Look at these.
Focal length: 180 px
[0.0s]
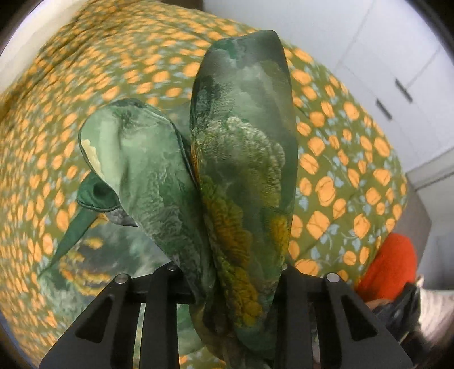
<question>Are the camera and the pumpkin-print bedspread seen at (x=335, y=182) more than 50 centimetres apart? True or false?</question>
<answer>false</answer>
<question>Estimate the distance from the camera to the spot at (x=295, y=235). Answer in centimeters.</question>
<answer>23.0 centimetres</answer>
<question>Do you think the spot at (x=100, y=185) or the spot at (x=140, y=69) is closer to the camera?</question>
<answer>the spot at (x=100, y=185)</answer>
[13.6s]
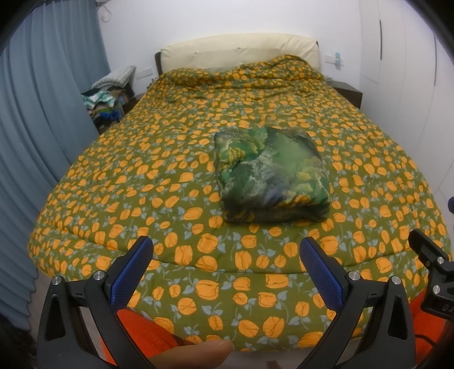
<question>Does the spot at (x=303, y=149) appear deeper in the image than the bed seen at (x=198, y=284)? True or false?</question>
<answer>true</answer>
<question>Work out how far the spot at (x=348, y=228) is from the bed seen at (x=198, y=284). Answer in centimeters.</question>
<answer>37.0 centimetres</answer>
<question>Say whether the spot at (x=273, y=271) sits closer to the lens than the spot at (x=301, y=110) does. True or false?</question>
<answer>true</answer>
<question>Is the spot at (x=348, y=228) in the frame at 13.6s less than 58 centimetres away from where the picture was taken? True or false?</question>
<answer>true</answer>
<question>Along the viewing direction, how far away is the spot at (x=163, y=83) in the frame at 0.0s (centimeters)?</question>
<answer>31.1 centimetres</answer>
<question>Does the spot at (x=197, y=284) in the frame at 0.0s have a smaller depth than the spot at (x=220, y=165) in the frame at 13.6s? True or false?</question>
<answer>true</answer>
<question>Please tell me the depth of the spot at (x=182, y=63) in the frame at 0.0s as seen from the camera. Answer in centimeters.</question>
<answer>32.6 centimetres</answer>
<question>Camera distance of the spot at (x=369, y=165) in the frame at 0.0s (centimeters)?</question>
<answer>27.0 centimetres</answer>
